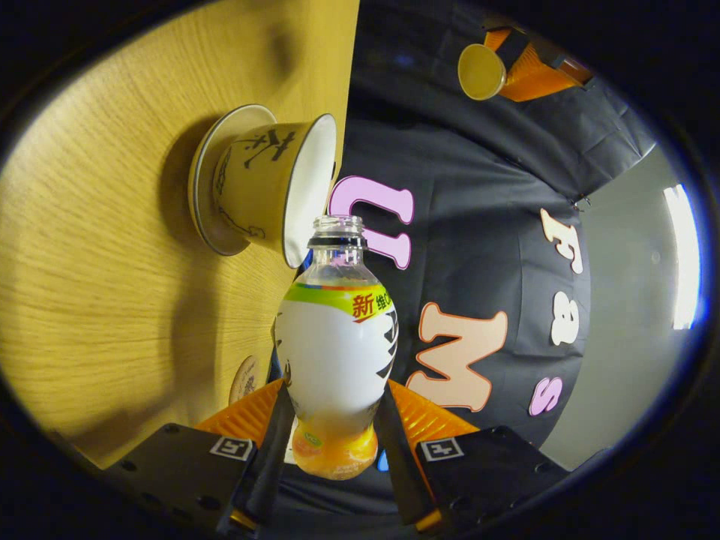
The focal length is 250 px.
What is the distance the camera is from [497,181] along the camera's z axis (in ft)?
2.34

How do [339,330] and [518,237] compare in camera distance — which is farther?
[518,237]

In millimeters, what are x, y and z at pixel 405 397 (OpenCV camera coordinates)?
(25, 74, 107)

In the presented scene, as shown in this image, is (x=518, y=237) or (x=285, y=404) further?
(x=518, y=237)

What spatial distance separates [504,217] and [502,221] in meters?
0.02

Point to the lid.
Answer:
(480,72)

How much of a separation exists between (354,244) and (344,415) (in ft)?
0.31

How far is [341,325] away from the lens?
92 mm

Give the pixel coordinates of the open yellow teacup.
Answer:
[264, 187]

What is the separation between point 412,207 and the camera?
0.70m

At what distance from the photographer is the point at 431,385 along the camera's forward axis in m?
0.59

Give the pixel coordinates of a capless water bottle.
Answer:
[335,337]

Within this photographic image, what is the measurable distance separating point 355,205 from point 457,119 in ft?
1.98

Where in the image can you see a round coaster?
(244, 380)

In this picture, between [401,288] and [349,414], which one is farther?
[401,288]

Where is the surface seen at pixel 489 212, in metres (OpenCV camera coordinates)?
(0.442, -0.221, 0.711)

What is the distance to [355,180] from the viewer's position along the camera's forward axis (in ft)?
2.25

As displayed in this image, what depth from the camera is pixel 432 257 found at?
0.70 metres

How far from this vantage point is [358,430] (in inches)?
3.97

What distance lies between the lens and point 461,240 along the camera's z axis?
2.328ft

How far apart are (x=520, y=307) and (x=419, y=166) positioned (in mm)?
647
